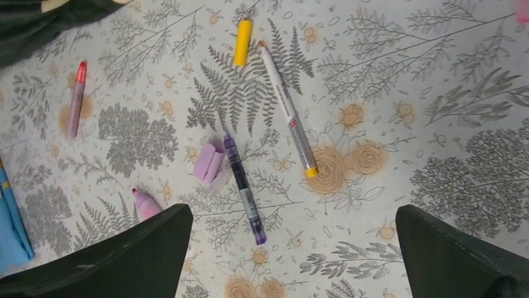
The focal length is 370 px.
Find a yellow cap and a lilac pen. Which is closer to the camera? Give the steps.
Yellow cap: pixel (245, 24), depth ≈ 33.9 cm
Lilac pen: pixel (77, 97), depth ≈ 45.8 cm
Compare the depths: 33.9 < 45.8
Closer to the camera: yellow cap
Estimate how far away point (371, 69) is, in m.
0.305
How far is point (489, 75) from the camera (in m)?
0.269
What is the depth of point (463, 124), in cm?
28.1
